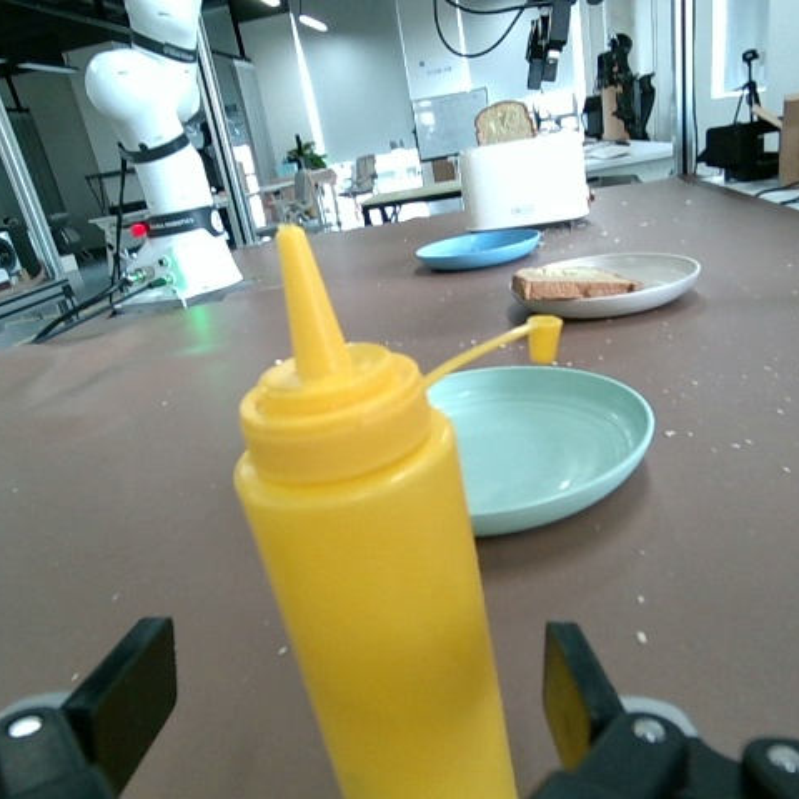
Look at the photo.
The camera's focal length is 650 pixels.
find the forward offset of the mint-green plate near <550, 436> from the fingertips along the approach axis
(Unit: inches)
9.6in
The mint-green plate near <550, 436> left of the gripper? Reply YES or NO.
NO
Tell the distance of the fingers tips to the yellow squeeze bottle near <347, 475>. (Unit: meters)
0.066m
